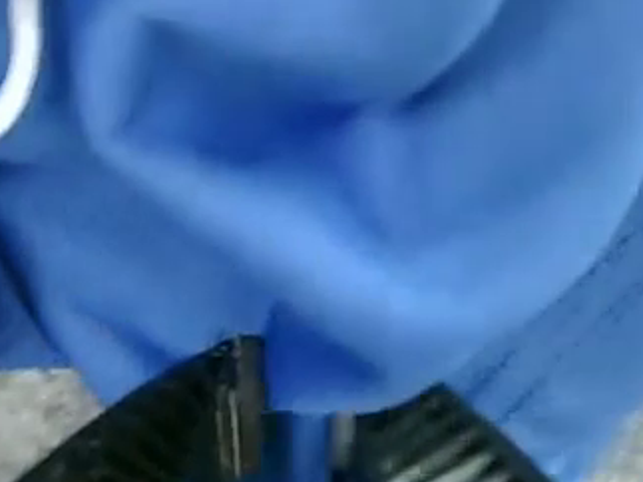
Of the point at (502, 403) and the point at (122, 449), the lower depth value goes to the point at (122, 449).
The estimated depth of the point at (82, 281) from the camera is 11.5cm.
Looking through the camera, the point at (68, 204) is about 11.2cm away.
